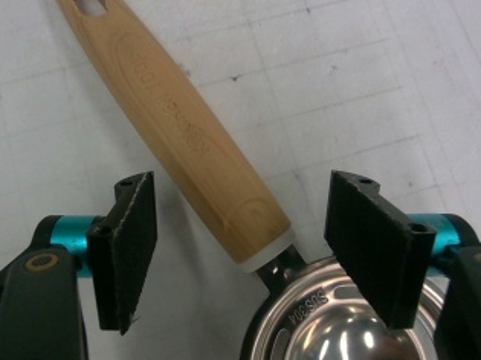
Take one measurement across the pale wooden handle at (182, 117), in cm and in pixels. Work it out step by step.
Physical size ≈ 2.2 cm
Edges: (145, 144), (203, 102)
Apparent size = √((203 − 145)² + (144 − 102)²) = 72 px
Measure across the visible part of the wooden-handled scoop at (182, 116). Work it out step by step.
Physical size ≈ 2.2 cm
Edges: (145, 144), (203, 102)
Apparent size = √((203 − 145)² + (144 − 102)²) = 72 px
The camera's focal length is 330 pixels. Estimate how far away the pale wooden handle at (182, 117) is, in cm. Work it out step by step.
Distance = focal length × physical size / apparent size = 330 × 2.2 / 72 = 10.1 cm
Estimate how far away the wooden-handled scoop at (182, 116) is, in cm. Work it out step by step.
Distance = focal length × physical size / apparent size = 330 × 2.2 / 72 = 10.1 cm
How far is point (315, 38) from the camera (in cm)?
12.4
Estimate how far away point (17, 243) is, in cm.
11.0
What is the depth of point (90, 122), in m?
0.116
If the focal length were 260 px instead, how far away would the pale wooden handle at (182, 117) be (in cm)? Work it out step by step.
Distance = focal length × physical size / apparent size = 260 × 2.2 / 72 = 7.9 cm
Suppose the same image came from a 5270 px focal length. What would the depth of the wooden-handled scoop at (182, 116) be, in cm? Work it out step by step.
Distance = focal length × physical size / apparent size = 5270 × 2.2 / 72 = 161.0 cm
